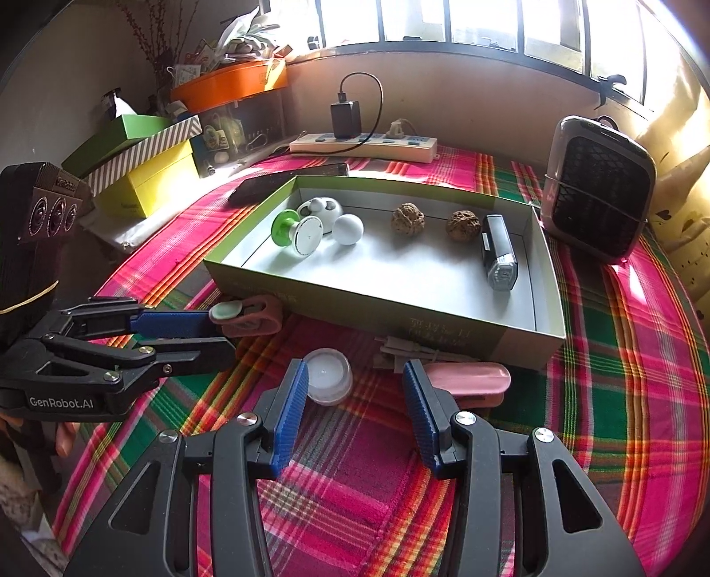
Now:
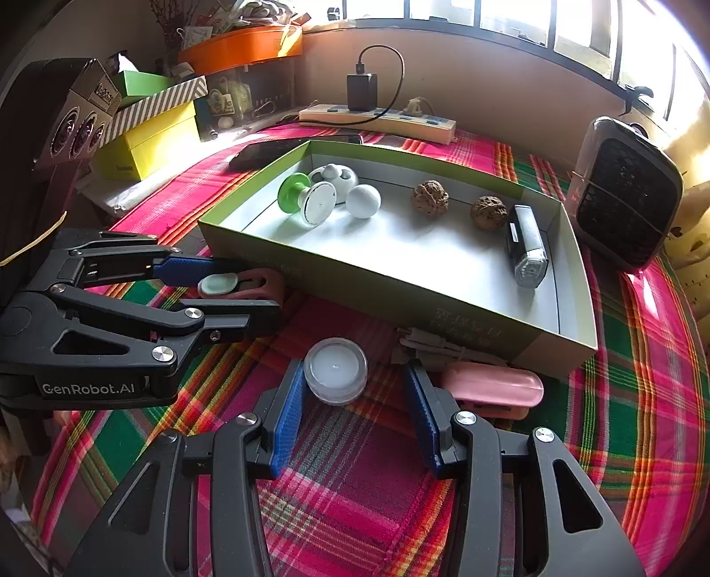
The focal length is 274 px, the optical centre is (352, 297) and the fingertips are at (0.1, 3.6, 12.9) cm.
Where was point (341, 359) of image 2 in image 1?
[328, 366]
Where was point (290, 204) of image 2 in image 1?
[282, 238]
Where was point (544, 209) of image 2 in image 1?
[517, 215]
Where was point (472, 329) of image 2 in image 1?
[444, 333]
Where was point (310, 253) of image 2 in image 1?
[301, 281]
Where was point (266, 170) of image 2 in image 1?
[260, 208]
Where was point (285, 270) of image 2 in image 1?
[281, 297]
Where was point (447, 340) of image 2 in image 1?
[421, 345]
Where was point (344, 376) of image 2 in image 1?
[331, 380]
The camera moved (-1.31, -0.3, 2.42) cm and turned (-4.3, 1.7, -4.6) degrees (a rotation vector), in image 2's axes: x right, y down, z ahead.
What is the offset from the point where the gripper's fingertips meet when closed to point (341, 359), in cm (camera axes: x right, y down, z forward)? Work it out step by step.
In image 1: (328, 366)
Lens distortion: small
Corrected for the turn = (328, 366) rotated by (4.3, -1.7, 4.6) degrees = (316, 342)
Disparity in x = 316 - 341 = -25 px
Pixels from centre = 316 - 352 = -36 px
Depth = (focal length · move right - pixels from centre · move ahead) / disparity = (274 · (-1.31) - (-36) · 2.42) / (-25) = (-358.94 - (-87.12)) / (-25) = -271.82 / (-25) = 10.9 cm
Right of the camera = (x - centre x) · depth / focal length = (341 - 352) · 10.9 / 274 = -0.4 cm
Down from the camera = (y - centre y) · depth / focal length = (359 - 297) · 10.9 / 274 = 2.5 cm
From the fingertips = (right, down, depth) - fingertips = (-0.4, 2.5, 10.9) - (0.1, 3.6, 12.9) = (-0.5, -1.1, -2.0) cm
Between the fingers? maybe
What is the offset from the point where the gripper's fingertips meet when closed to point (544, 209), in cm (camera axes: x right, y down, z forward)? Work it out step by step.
In image 1: (517, 215)
Lens distortion: too large to triangulate
Depth by eye ≈ 18.1 cm
Right of the camera ≈ 16.2 cm
Down from the camera ≈ -7.5 cm
From the fingertips = (right, down, depth) - fingertips = (16.2, -7.5, 18.1) - (0.1, 3.6, 12.9) = (16.1, -11.1, 5.2) cm
Between the fingers? no
